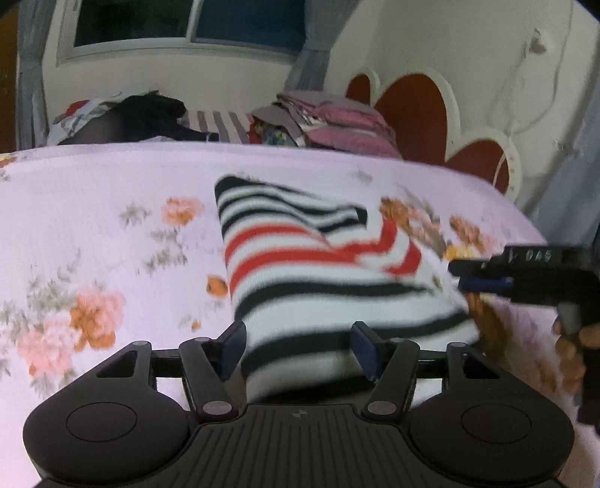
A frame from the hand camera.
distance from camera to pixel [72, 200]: 283 millimetres
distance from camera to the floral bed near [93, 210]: 285 millimetres
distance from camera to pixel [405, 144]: 1306 millimetres
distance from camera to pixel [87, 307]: 198 millimetres
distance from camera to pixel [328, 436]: 52 millimetres
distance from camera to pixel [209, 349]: 102 millimetres
